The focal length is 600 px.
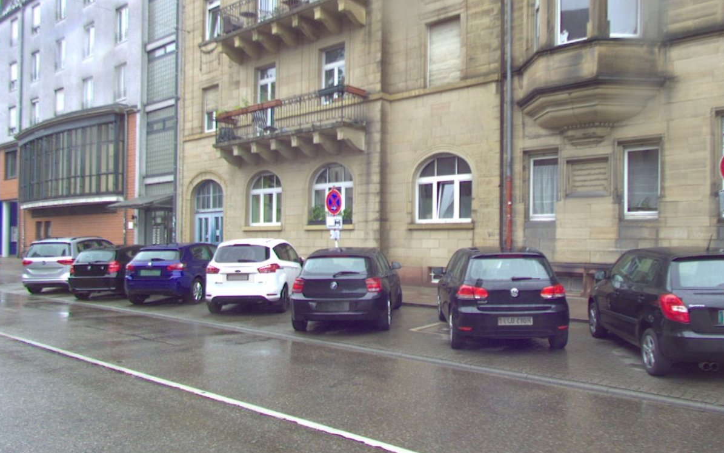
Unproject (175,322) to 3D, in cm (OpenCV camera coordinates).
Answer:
(-381, 191, 1244)

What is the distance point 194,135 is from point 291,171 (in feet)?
22.3

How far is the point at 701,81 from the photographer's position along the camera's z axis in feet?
40.1

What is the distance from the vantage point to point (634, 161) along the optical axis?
13693 millimetres

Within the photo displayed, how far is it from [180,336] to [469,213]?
7968 millimetres

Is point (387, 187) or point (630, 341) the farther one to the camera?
point (387, 187)

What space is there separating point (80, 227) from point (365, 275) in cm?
2635

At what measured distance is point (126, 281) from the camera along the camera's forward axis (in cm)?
1439

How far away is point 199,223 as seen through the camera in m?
25.0

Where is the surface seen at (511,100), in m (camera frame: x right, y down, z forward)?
(3.73, -3.06, 15.04)

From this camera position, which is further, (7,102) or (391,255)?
(7,102)

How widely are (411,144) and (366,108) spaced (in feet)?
6.17

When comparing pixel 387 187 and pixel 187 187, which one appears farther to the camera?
pixel 187 187

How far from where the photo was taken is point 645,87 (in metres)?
12.6

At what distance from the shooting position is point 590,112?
13033mm

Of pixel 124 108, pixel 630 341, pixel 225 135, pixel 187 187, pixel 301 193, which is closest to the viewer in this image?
pixel 630 341

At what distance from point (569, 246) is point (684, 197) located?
2.65 meters

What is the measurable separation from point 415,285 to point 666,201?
22.6 feet

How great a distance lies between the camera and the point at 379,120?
17545 mm

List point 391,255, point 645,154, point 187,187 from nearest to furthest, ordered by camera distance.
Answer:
point 645,154
point 391,255
point 187,187

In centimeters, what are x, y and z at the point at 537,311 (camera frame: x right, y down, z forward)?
(240, 113, 822)

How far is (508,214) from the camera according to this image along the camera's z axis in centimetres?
1506

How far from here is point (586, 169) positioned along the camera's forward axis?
1392 centimetres
